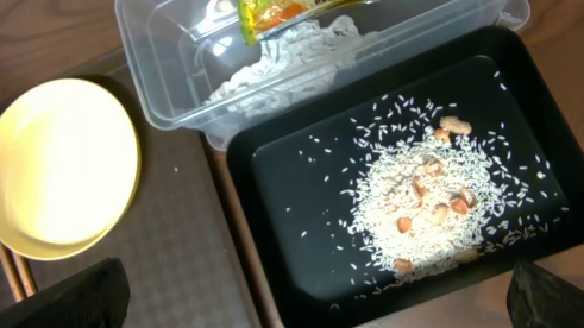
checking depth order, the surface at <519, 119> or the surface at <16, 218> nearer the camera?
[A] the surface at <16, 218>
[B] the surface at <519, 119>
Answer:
B
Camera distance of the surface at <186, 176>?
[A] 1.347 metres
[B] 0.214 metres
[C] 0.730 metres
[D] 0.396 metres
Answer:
D
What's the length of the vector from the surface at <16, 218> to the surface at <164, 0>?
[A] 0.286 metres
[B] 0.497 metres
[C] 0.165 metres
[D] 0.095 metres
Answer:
A
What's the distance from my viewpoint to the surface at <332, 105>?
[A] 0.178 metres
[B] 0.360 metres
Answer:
B
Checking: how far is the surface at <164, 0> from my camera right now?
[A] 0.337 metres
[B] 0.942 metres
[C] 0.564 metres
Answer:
A
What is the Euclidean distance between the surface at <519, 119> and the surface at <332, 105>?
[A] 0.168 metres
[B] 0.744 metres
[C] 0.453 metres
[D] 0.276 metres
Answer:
A
